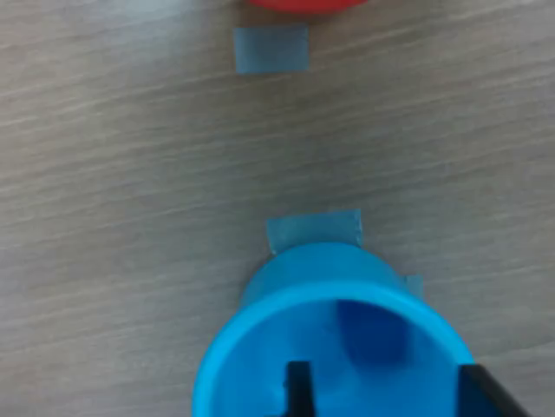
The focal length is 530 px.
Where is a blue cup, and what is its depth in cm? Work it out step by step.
Location: (349, 293)
Edge pixels: (221, 330), (453, 330)
Size in the image = 453 - 221 = 232 px
True size: about 7.7 cm
Depth = focal length * true size / size in the image = 530 * 7.7 / 232 = 17.6 cm
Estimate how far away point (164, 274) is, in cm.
25.3
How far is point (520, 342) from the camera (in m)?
0.255
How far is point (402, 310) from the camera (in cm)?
17.4
